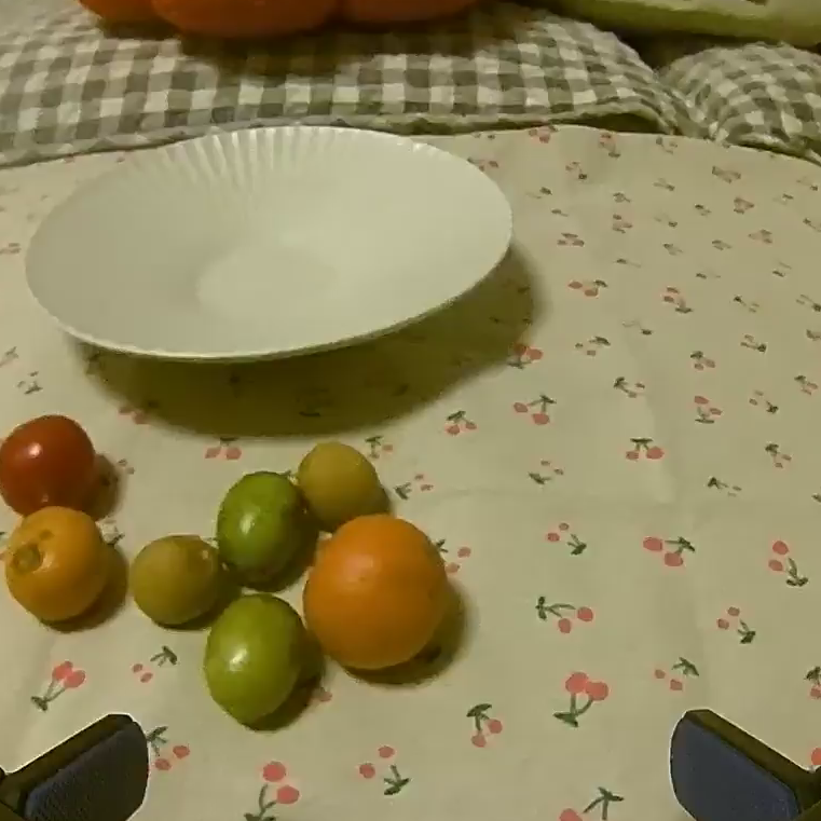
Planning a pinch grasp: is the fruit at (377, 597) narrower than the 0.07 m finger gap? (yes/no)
yes
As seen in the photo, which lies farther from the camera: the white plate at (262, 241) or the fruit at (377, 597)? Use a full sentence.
Of the white plate at (262, 241) and the fruit at (377, 597), the one sitting further away is the white plate.
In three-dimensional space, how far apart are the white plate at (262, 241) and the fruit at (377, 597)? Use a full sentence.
From the white plate at (262, 241) to the fruit at (377, 597) it is 23.6 cm.
